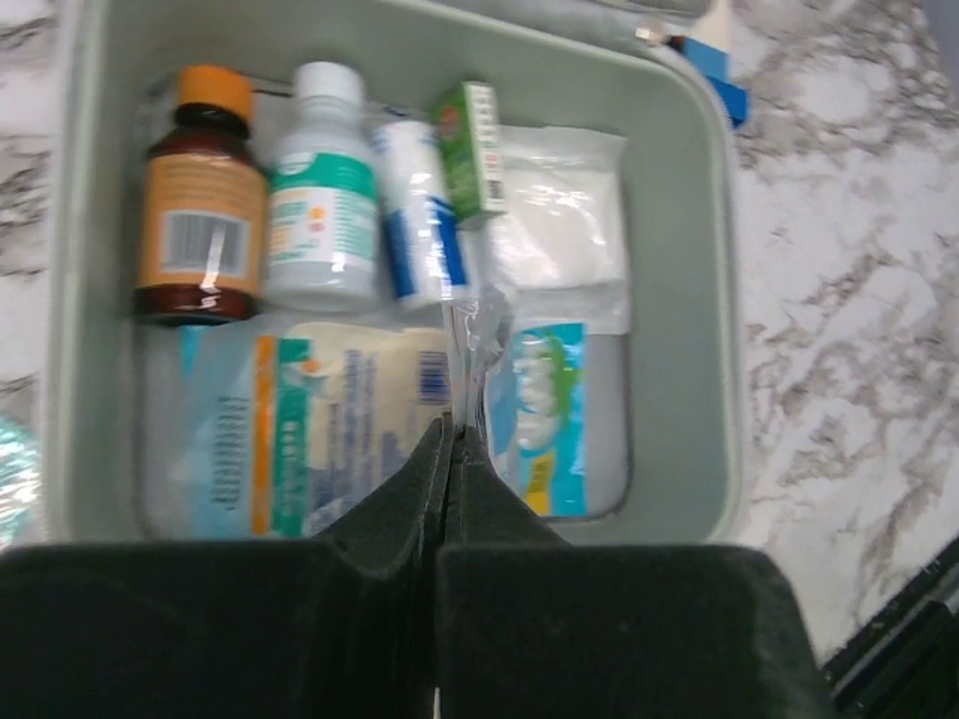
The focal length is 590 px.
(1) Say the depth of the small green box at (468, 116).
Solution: approximately 25.7 centimetres
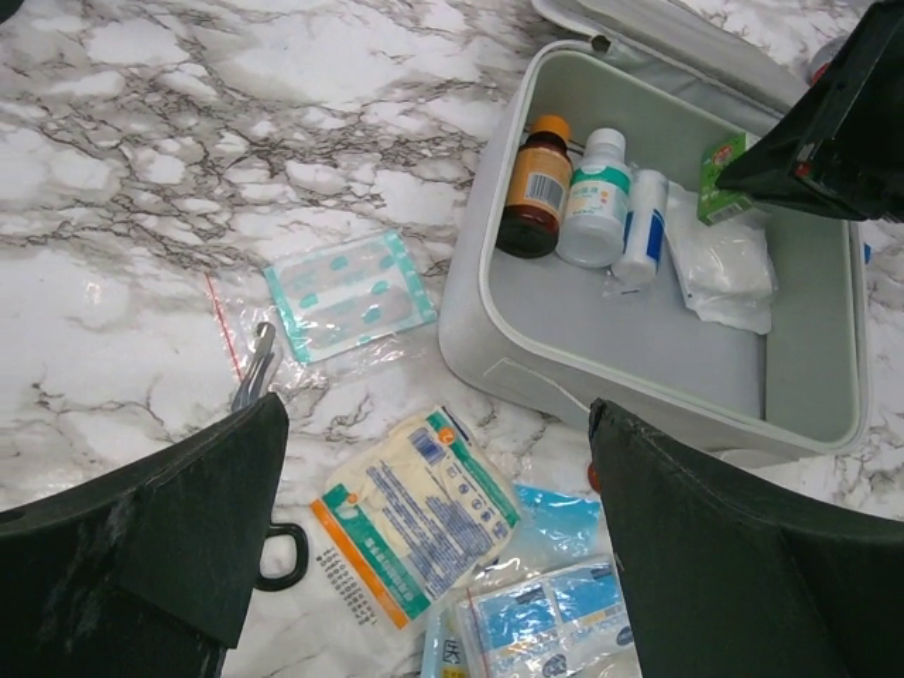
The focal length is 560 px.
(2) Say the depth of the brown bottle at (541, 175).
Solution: approximately 35.4 centimetres
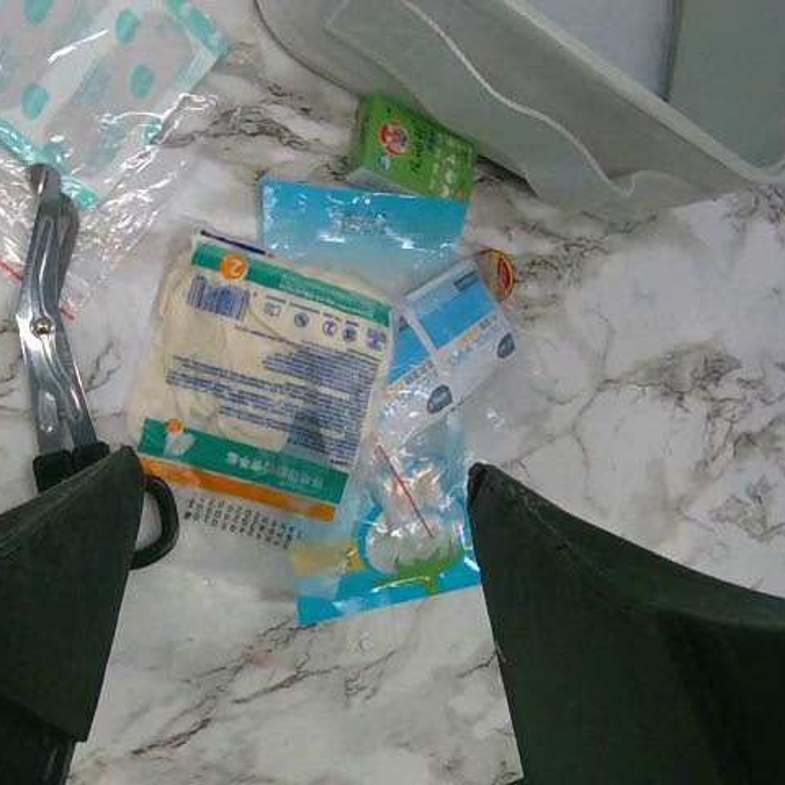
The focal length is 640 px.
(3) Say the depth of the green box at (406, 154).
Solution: approximately 27.4 centimetres
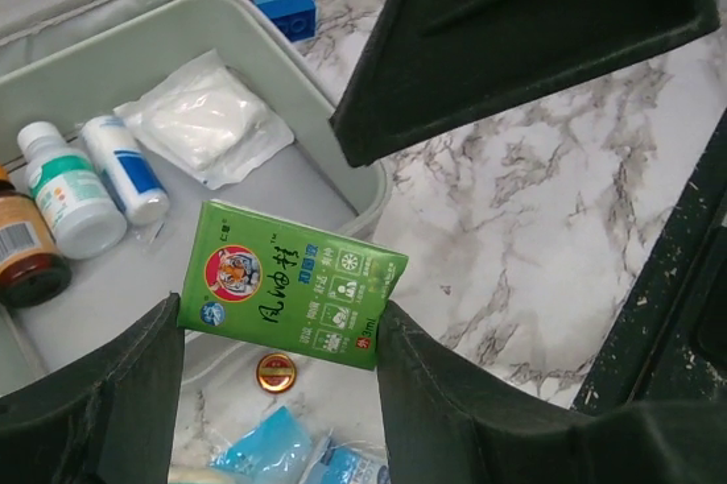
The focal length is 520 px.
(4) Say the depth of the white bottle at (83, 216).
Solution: approximately 32.3 centimetres
